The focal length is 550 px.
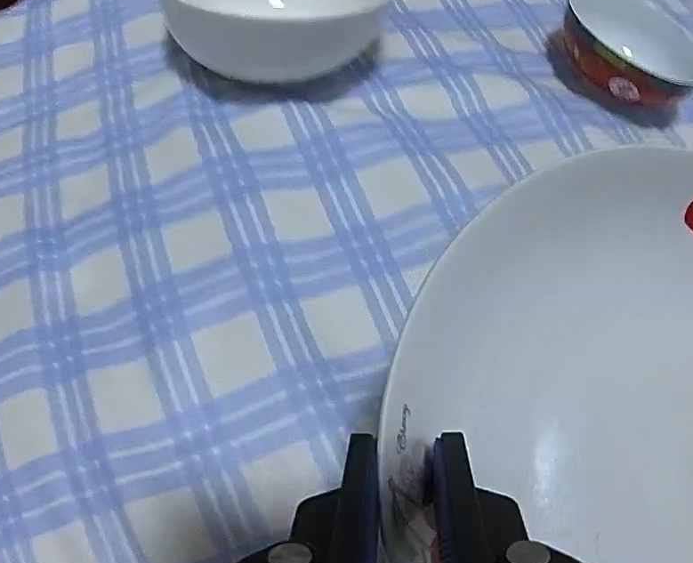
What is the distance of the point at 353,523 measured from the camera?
0.086 meters

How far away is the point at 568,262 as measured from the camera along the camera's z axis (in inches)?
5.77

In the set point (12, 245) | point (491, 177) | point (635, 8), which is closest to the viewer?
point (12, 245)

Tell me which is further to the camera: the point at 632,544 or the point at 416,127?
the point at 416,127

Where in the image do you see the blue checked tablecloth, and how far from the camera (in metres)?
(60,264), 0.238 metres

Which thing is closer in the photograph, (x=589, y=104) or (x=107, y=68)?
(x=107, y=68)

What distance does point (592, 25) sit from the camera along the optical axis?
340mm

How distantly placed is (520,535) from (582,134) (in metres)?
0.289

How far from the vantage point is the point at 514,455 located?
13.1 cm

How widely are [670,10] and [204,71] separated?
1.478 ft

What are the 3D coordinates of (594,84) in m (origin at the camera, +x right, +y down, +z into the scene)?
(0.163, -0.136, 0.325)

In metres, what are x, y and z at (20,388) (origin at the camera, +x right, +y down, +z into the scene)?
(-0.143, 0.043, 0.205)

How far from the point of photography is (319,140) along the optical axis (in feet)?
0.920

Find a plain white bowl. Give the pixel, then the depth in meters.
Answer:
[278,2], 0.321 meters

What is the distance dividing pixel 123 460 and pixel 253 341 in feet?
0.242

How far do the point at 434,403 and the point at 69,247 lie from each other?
0.200m

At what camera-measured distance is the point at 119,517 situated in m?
0.186

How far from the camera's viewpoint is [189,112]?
283mm

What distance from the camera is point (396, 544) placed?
103mm
